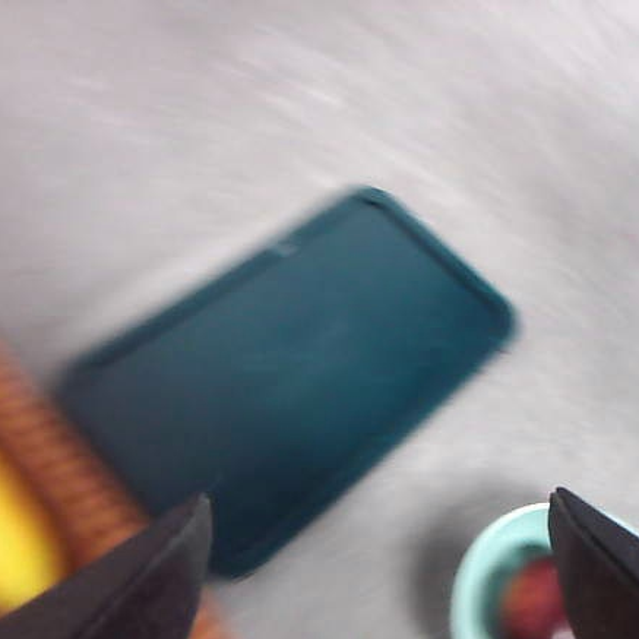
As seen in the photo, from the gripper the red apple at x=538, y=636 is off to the right.
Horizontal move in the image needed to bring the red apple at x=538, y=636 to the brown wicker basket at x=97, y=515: left.
